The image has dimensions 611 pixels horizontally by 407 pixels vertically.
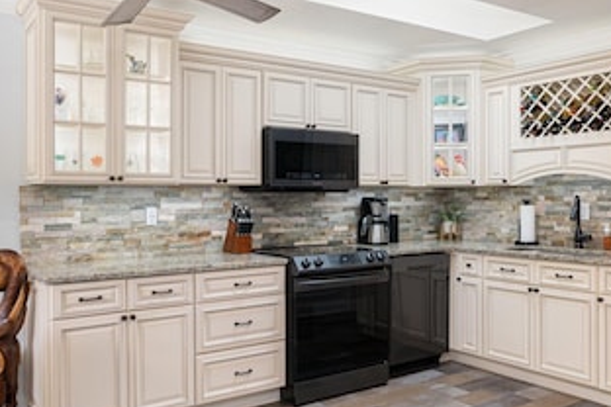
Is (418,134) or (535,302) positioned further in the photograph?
(418,134)

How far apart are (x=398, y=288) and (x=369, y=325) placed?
393 mm

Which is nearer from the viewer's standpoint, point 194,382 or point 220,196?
point 194,382

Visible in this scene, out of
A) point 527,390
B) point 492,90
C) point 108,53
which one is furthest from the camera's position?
point 492,90

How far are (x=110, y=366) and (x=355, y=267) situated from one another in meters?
1.65

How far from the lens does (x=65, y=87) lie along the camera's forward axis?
326 cm

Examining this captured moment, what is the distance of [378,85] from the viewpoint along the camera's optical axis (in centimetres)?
466

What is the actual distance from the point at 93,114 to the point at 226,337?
151 centimetres

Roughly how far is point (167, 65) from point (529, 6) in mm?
2286

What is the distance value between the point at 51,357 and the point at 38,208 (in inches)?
37.7

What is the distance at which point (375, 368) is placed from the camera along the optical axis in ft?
13.2

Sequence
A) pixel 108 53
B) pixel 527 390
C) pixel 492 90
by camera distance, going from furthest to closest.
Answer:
pixel 492 90 → pixel 527 390 → pixel 108 53

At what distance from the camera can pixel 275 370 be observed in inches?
145

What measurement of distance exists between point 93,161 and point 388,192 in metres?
2.58

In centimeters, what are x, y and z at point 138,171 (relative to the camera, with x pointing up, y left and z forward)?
(19, 100, 349)

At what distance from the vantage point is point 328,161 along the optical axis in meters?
4.25

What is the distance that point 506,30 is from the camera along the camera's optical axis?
441 centimetres

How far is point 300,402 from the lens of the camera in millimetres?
3681

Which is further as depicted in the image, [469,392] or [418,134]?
[418,134]

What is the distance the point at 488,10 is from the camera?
4364 mm

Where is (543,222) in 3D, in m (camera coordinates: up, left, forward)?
(-0.14, -1.85, 4.65)

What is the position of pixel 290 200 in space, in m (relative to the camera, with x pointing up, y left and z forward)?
(0.02, 0.11, 4.46)

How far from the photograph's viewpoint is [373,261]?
4.01 metres
